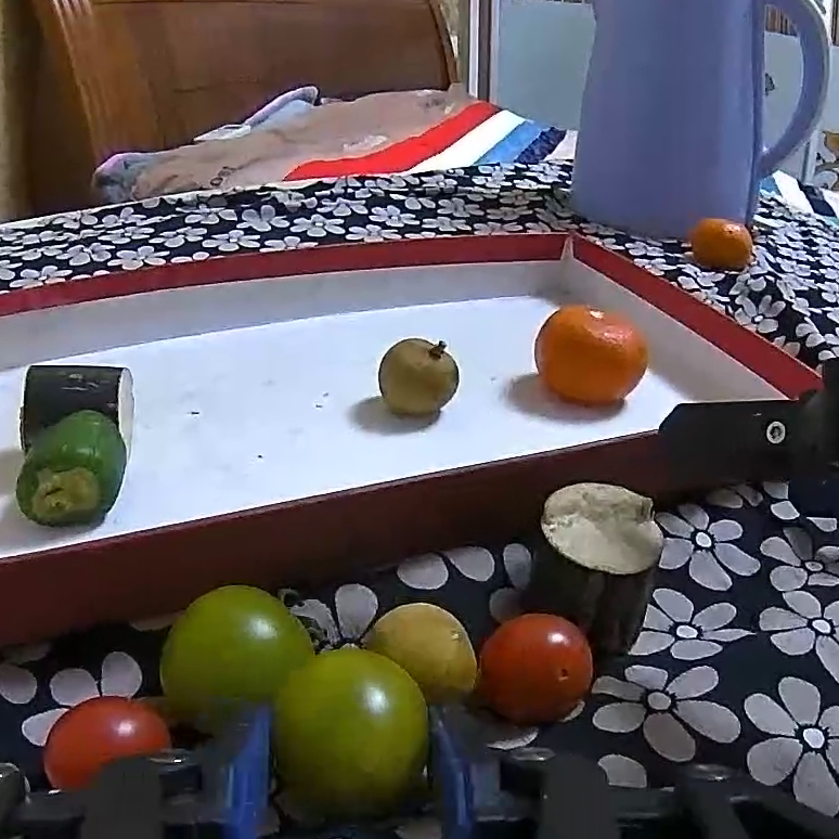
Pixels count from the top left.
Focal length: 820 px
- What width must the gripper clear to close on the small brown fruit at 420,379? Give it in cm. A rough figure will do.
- 3 cm
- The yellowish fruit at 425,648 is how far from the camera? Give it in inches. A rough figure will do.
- 7 in
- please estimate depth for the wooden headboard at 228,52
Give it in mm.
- 1387 mm
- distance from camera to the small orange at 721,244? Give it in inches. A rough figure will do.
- 19 in
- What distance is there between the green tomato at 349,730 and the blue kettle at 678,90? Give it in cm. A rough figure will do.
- 57 cm
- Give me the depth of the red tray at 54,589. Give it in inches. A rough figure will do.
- 7 in
